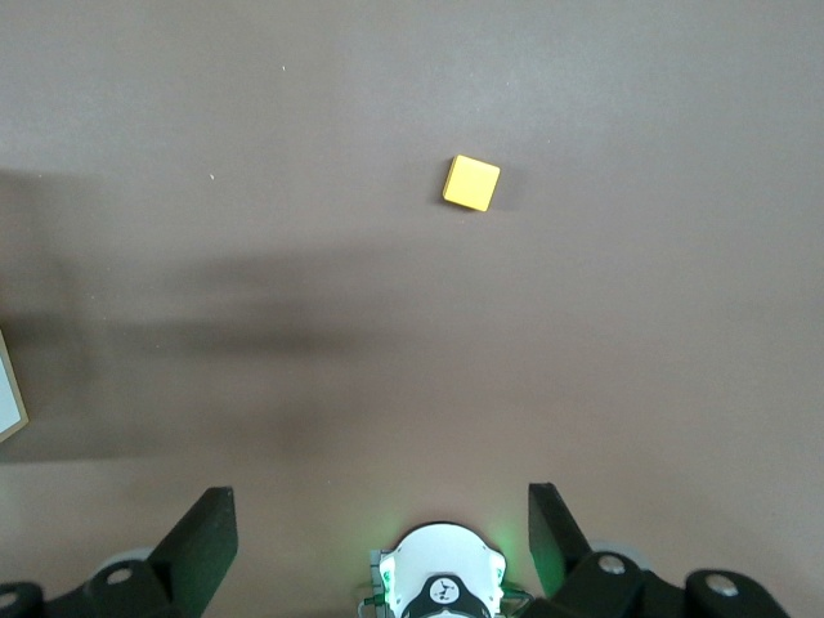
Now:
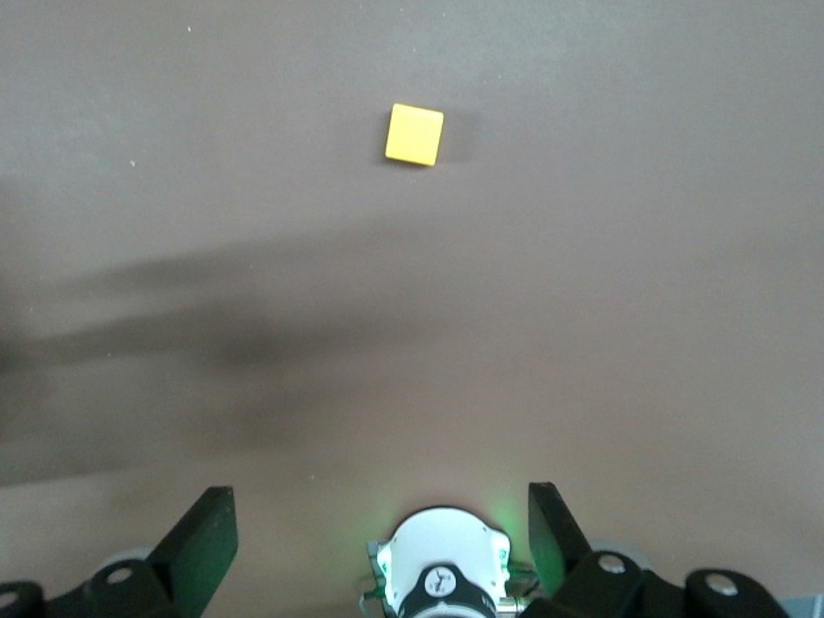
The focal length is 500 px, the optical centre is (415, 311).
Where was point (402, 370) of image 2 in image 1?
[427, 390]
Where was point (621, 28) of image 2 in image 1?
[657, 114]
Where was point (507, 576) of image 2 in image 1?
[502, 594]
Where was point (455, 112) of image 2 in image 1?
[506, 167]
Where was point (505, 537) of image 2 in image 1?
[501, 557]
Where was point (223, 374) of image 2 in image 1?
[261, 375]
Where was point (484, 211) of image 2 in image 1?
[520, 256]
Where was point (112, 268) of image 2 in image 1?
[175, 267]
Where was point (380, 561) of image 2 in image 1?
[382, 570]
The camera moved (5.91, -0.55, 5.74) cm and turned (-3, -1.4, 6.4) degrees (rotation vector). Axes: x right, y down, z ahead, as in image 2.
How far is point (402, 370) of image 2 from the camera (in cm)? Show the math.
Match in image 1: (427, 390)
Lens distortion: small
With the camera's turn undone = (427, 390) rotated by (3, 1.4, -6.4) degrees = (446, 361)
Disparity in x = 446 - 402 = 44 px
Pixels from centre = 446 - 415 = 31 px
Depth = (focal length * move right - pixels from centre * move ahead) / disparity = (500 * 5.91 - 31 * 5.74) / 44 = (2955 - 177.94) / 44 = 2777.06 / 44 = 63.1 cm
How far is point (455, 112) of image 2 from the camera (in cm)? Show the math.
Match in image 1: (506, 167)
Lens distortion: small
With the camera's turn undone = (506, 167) rotated by (3, 1.4, -6.4) degrees = (502, 127)
Disparity in x = 502 - 455 = 47 px
Pixels from centre = 502 - 415 = 87 px
Depth = (focal length * move right - pixels from centre * move ahead) / disparity = (500 * 5.91 - 87 * 5.74) / 47 = (2955 - 499.38) / 47 = 2455.62 / 47 = 52.2 cm
